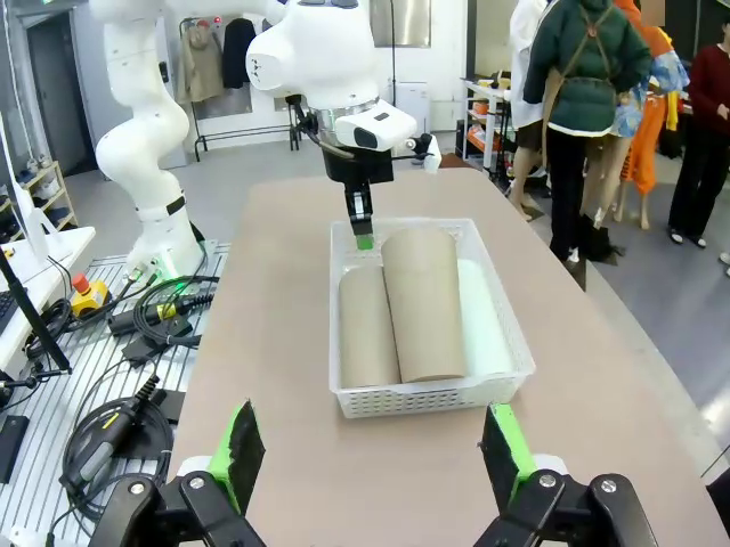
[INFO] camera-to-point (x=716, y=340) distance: 61 inches
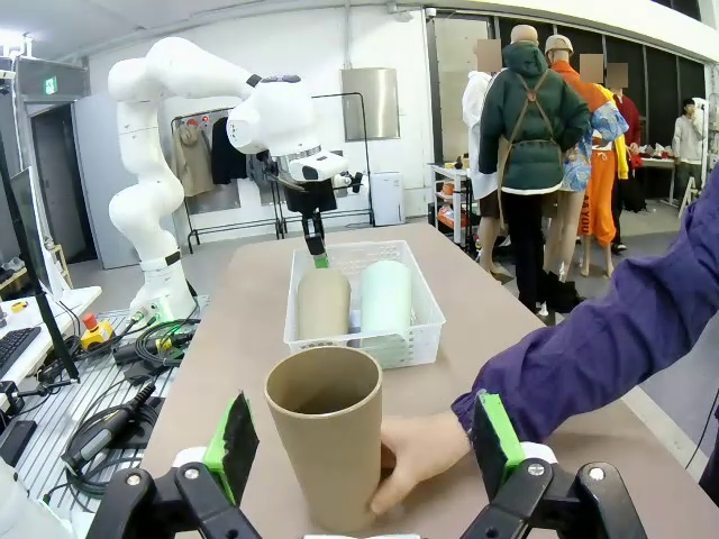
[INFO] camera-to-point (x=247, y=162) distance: 149 inches
